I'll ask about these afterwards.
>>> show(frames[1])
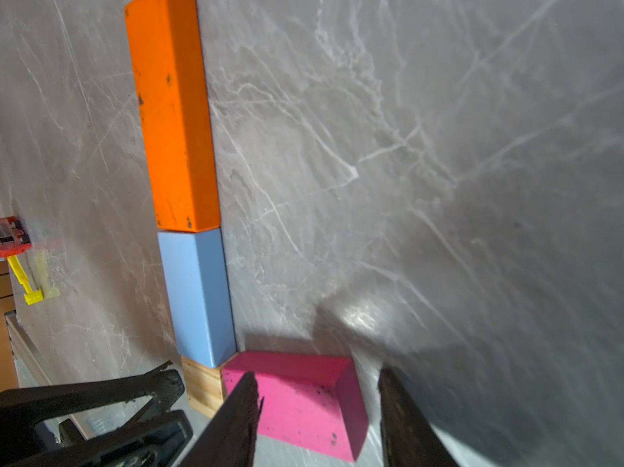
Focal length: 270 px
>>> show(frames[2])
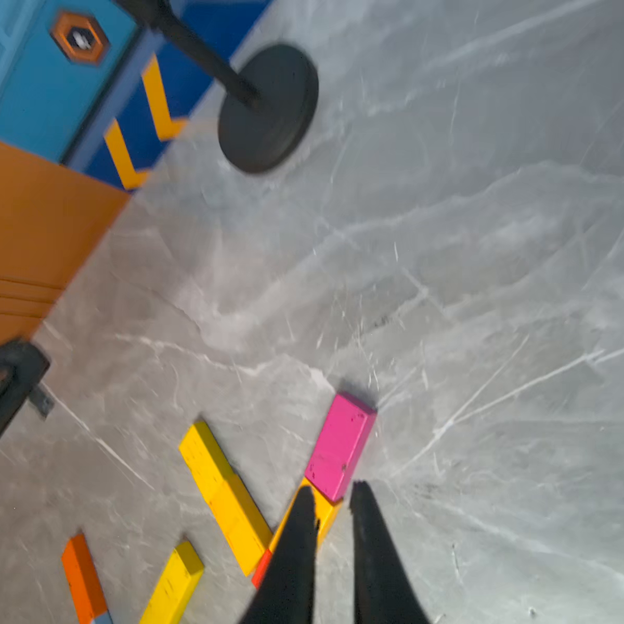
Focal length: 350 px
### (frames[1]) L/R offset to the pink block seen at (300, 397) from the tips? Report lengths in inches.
left 0.3

